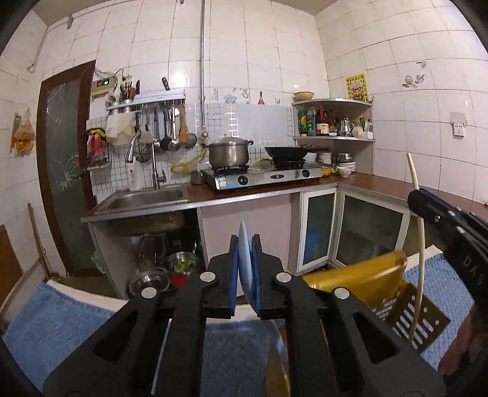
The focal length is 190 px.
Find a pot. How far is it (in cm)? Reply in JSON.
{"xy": [229, 151], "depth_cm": 105.3}
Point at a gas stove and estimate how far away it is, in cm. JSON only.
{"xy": [262, 177], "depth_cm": 103.7}
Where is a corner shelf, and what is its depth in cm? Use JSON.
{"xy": [335, 137], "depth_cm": 135.6}
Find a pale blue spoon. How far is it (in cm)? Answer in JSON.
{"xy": [245, 244], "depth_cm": 10.4}
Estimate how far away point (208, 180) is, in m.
1.152
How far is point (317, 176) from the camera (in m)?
1.163
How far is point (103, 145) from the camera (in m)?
1.080
